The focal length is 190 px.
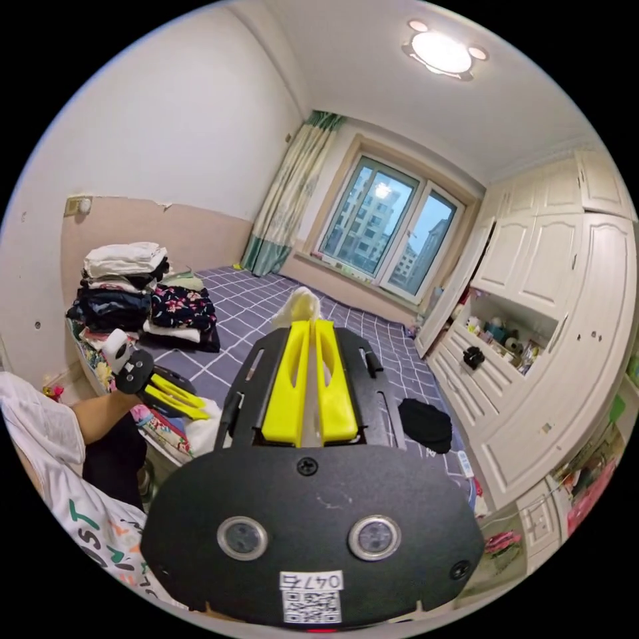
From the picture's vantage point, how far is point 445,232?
2.952 m

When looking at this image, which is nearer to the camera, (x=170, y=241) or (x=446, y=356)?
(x=170, y=241)

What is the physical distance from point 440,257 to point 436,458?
340.2 centimetres

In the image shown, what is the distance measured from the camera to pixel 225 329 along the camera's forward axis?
1507 mm

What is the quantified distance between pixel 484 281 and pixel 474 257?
0.488 m

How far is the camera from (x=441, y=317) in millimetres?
2531

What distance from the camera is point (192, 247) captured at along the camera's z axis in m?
2.010

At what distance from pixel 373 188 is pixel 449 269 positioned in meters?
2.112

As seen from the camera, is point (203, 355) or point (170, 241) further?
point (170, 241)

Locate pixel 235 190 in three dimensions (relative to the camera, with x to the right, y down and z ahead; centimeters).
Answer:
(-125.1, -194.2, 213.2)

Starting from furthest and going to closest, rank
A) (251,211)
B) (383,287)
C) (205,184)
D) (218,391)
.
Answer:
(383,287)
(251,211)
(205,184)
(218,391)

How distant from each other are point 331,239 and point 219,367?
10.357ft

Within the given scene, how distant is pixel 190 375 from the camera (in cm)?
95.9

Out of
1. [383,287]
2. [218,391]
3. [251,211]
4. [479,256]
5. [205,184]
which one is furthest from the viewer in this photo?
[383,287]

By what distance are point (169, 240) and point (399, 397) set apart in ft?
9.799

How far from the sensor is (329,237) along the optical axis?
344.9 cm

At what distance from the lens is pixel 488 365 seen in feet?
4.745

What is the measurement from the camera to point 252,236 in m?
2.987

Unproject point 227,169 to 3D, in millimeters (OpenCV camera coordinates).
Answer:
(-1233, -2014, 1737)

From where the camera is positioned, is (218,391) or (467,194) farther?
(467,194)

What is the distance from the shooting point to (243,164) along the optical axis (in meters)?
1.914

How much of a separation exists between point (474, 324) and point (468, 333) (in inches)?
12.44

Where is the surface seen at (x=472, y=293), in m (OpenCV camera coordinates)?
(2.135, -0.452, 2.135)
